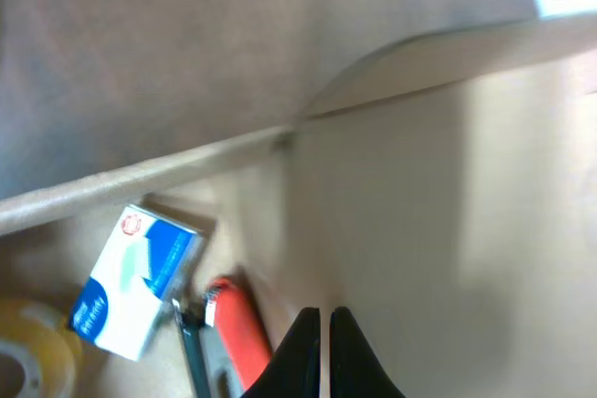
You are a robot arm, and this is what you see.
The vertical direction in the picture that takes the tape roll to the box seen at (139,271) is up.
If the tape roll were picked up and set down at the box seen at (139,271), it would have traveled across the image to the right.
